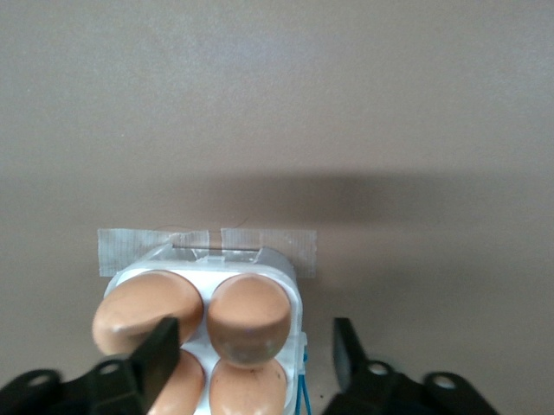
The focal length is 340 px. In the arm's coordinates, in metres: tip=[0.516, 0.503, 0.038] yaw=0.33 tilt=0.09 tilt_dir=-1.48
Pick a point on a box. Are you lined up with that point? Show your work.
Box: at (209, 332)
Going straight down, the gripper lands at: (257, 330)
Offset right in the picture ≈ -0.024 m
Offset up in the picture ≈ -0.001 m
Picture right, in the arm's axes = (cos(yaw), sin(yaw)) = (cos(0.33), sin(0.33)) = (0.946, 0.324)
Picture up, in the arm's axes = (-sin(yaw), cos(yaw)) = (-0.324, 0.946)
Move = offset right × picture right + offset up × picture up = -0.024 × (0.946, 0.324) + (-0.001) × (-0.324, 0.946) = (-0.022, -0.009) m
Goal = tip + move = (0.516, 0.503) + (-0.022, -0.009) = (0.494, 0.494) m
Distance to move = √((-0.022)² + (-0.009)²) = 0.024 m
Lined up (within 0.02 m)? 0.024 ≥ 0.02, so no
